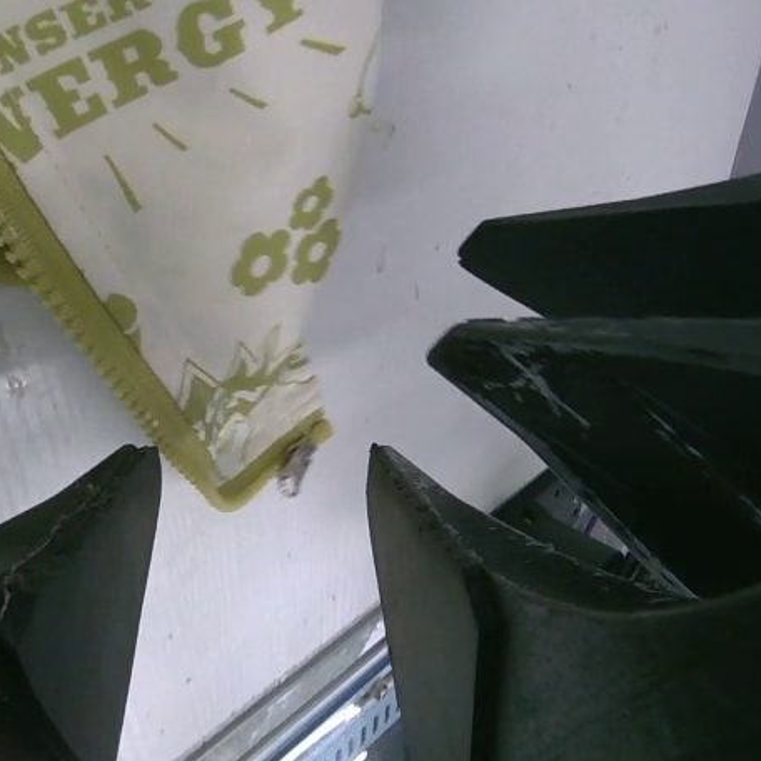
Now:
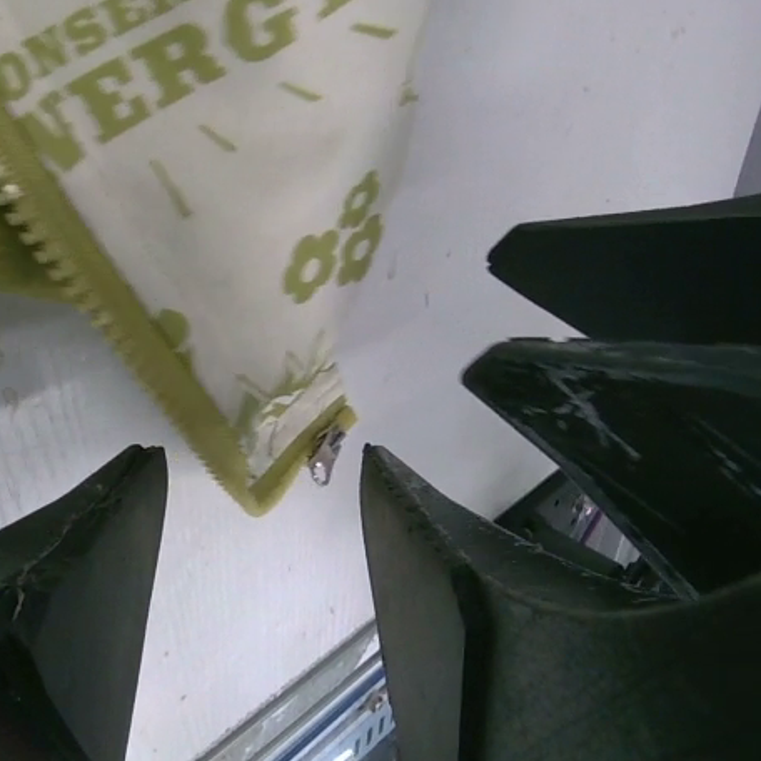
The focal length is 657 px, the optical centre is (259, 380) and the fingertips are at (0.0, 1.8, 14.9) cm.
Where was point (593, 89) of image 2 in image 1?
[576, 86]
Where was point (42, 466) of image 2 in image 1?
[47, 452]
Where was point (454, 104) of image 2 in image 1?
[435, 104]
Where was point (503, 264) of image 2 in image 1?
[473, 258]
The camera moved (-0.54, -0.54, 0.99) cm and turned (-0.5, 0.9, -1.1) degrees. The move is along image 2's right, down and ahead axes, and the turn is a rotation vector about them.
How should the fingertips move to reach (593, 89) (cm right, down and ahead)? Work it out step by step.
In image 1: (576, 86)
Lens distortion: small
Without the rotation = (576, 86) rotated by (0.5, -0.9, 1.1) degrees = (570, 87)
Shift in x = 570 − 593 = -23 px
Pixels from centre = 570 − 259 = 311 px
Depth = (focal length × move right − pixels from centre × move ahead) / shift = (657 × (-0.54) − 311 × 0.99) / (-23) = (-354.78 − 307.89) / (-23) = -662.67 / (-23) = 28.8 cm
Right of the camera ≈ 14.9 cm
Down from the camera ≈ -13.0 cm
From the fingertips = (right, down, depth) − fingertips = (14.9, -13.0, 28.8) − (0.0, 1.8, 14.9) = (14.9, -14.8, 13.9) cm
Would closing now pinch that exact spot? no
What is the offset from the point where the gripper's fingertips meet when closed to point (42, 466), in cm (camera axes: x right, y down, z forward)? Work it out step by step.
In image 1: (47, 452)
Lens distortion: small
Without the rotation = (47, 452) rotated by (0.5, -0.9, 1.1) degrees = (34, 442)
Shift in y = 442 − 466 = -24 px
Pixels from centre = 442 − 380 = 62 px
Depth = (focal length × move down − pixels from centre × move ahead) / shift = (657 × (-0.54) − 62 × 0.99) / (-24) = (-354.78 − 61.38) / (-24) = -416.16 / (-24) = 17.3 cm
Right of the camera = (x − centre x) × depth / focal length = (42 − 259) × 17.3 / 657 = -5.7 cm
Down from the camera = (y − centre y) × depth / focal length = (466 − 380) × 17.3 / 657 = 2.3 cm
From the fingertips = (right, down, depth) − fingertips = (-5.7, 2.3, 17.3) − (0.0, 1.8, 14.9) = (-5.7, 0.5, 2.4) cm
Would closing now pinch that exact spot? no
